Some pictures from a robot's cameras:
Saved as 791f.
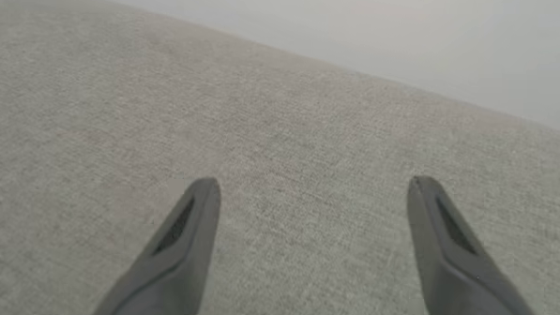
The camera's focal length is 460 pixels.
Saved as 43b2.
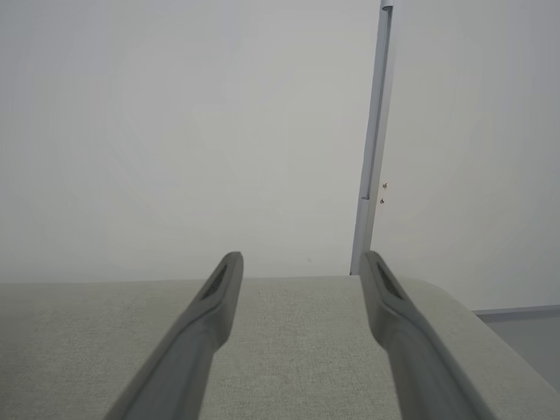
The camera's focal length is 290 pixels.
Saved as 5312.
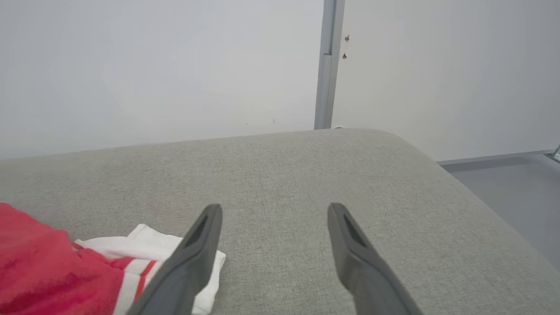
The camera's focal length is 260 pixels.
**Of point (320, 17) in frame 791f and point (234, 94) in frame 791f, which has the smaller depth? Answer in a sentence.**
Of point (320, 17) in frame 791f and point (234, 94) in frame 791f, the lower depth value goes to point (234, 94) in frame 791f.

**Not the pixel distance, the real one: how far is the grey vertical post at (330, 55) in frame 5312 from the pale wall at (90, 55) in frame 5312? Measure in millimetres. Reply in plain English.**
Straight-line distance, the grey vertical post at (330, 55) in frame 5312 to the pale wall at (90, 55) in frame 5312: 496mm.

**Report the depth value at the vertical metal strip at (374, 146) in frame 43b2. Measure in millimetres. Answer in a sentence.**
The vertical metal strip at (374, 146) in frame 43b2 sits 630mm from the camera.

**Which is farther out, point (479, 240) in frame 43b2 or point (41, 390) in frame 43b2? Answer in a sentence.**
Looking at point (479, 240) in frame 43b2 and point (41, 390) in frame 43b2, the one further back is point (479, 240) in frame 43b2.

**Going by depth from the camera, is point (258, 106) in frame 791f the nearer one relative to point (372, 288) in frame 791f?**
No

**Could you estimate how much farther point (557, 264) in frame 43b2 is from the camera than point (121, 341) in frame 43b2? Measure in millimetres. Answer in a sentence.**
The distance from the camera to point (557, 264) in frame 43b2 exceeds that to point (121, 341) in frame 43b2 by 490mm.

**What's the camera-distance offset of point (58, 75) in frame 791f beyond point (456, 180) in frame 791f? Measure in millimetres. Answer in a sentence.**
The extra depth of point (58, 75) in frame 791f over point (456, 180) in frame 791f is 50mm.

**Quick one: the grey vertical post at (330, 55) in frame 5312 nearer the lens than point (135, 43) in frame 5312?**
No

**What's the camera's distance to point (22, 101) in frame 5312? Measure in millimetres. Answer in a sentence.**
The distance from the camera to point (22, 101) in frame 5312 is 481mm.

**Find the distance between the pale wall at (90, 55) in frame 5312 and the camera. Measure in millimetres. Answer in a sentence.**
The pale wall at (90, 55) in frame 5312 sits 476mm from the camera.

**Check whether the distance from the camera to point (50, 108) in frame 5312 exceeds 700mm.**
No

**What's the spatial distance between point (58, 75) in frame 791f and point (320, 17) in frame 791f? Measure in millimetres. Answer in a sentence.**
distance from point (58, 75) in frame 791f to point (320, 17) in frame 791f is roughly 249mm

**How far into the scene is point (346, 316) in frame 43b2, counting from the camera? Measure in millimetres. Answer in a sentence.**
Judging by eye, point (346, 316) in frame 43b2 is 382mm from the camera.

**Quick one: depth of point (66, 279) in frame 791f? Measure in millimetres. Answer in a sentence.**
The camera is separated from point (66, 279) in frame 791f by 164mm.

